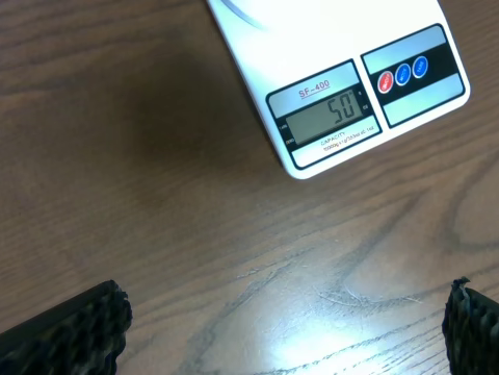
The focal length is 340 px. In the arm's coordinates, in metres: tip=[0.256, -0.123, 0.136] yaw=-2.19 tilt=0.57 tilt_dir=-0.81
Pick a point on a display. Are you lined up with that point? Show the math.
Display: pixel (334, 113)
Where the gripper would land: (263, 256)
Offset right in the image ~ 0.045 m
Offset up in the image ~ 0.099 m
Image right, in the arm's axes = (cos(yaw), sin(yaw)) = (cos(-2.19), sin(-2.19)) = (-0.580, -0.814)
Image up, in the arm's axes = (-sin(yaw), cos(yaw)) = (0.814, -0.580)
Move = offset right * image right + offset up * image up = 0.045 * (-0.580, -0.814) + 0.099 * (0.814, -0.580) = (0.054, -0.094) m
New position = tip + move = (0.256, -0.123) + (0.054, -0.094) = (0.310, -0.217) m
Length of the move = sqrt(0.054**2 + (-0.094)**2) = 0.108 m
Lined up (within 0.02 m)? 0.108 >= 0.02, so no
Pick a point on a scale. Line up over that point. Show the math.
Scale: pixel (350, 64)
Where the gripper would land: (263, 256)
Offset right in the image ~ 0.056 m
Offset up in the image ~ 0.132 m
Image right, in the arm's axes = (cos(yaw), sin(yaw)) = (cos(-2.19), sin(-2.19)) = (-0.580, -0.814)
Image up, in the arm's axes = (-sin(yaw), cos(yaw)) = (0.814, -0.580)
Move = offset right * image right + offset up * image up = 0.056 * (-0.580, -0.814) + 0.132 * (0.814, -0.580) = (0.075, -0.122) m
New position = tip + move = (0.256, -0.123) + (0.075, -0.122) = (0.331, -0.245) m
Length of the move = sqrt(0.075**2 + (-0.122)**2) = 0.143 m
Lined up before the move (within 0.02 m)? 0.143 >= 0.02, so no
